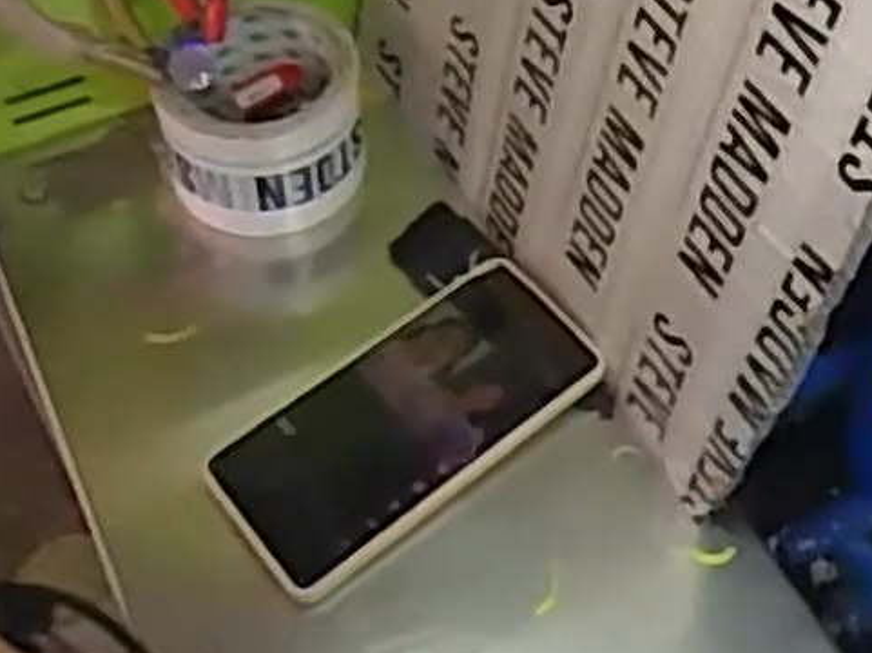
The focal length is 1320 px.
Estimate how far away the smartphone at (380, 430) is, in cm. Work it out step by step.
Opposite edges: (248, 545), (564, 313)
Physical size across the line of sight ≈ 17.0 cm
Apparent size = √((564 − 248)² + (545 − 313)²) = 392 px
Distance = focal length × physical size ÷ apparent size = 1320 × 17.0 ÷ 392 = 57.2 cm
